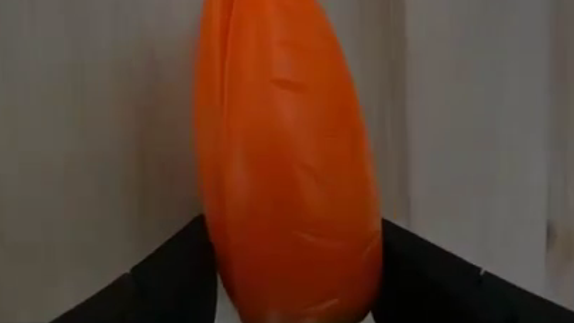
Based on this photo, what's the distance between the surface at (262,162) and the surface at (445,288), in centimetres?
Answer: 3.4 centimetres
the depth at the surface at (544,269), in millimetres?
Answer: 138 millimetres
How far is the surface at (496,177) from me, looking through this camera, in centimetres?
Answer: 13.0 centimetres
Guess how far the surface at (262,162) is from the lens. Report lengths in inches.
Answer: 3.0 inches
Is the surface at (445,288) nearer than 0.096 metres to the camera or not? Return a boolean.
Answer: True
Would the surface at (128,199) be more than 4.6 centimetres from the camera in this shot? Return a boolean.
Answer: True
